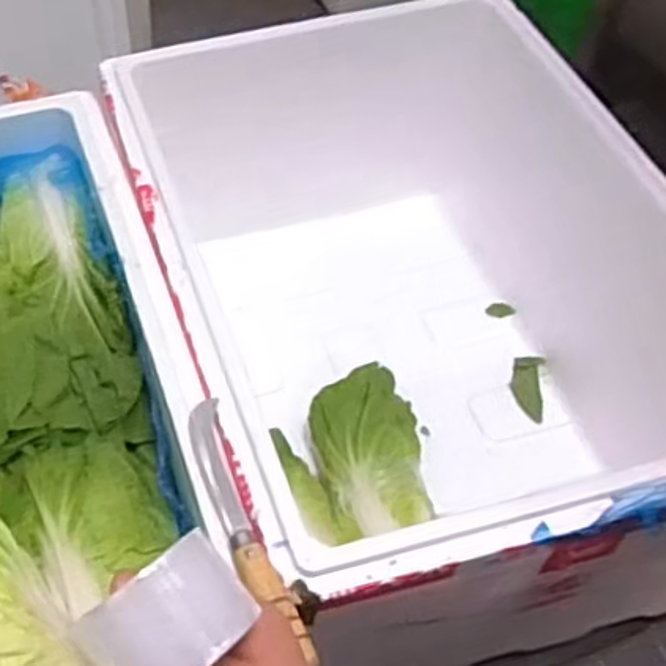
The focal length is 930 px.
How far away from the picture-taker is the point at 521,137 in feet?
3.471

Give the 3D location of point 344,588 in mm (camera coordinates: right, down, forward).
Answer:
(4, 166, 617)

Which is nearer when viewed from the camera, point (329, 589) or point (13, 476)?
point (329, 589)

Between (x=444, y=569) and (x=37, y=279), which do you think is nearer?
(x=444, y=569)

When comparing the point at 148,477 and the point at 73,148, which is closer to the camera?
the point at 148,477

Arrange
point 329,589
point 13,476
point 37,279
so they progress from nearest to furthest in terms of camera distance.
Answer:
point 329,589
point 13,476
point 37,279

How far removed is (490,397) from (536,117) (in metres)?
0.306

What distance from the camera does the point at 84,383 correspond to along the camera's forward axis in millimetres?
782

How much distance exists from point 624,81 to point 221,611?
0.890 meters

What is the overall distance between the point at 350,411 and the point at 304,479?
8.7 centimetres

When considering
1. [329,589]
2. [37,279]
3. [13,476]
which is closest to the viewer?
[329,589]

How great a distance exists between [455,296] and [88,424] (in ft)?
1.786

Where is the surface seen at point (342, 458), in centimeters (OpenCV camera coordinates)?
(0.4, 12.3, 92.2)

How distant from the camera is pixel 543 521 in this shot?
661mm

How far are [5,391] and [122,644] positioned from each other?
44.2cm

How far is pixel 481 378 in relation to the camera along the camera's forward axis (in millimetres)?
1097

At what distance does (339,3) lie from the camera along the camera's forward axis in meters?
1.472

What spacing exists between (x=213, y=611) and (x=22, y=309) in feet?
1.643

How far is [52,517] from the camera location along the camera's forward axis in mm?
676

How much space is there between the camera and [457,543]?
64.5cm

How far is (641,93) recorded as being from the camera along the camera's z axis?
106.6 cm

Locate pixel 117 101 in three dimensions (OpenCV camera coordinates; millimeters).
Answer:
(-214, -228, 892)

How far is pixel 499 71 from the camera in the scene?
1.052 meters
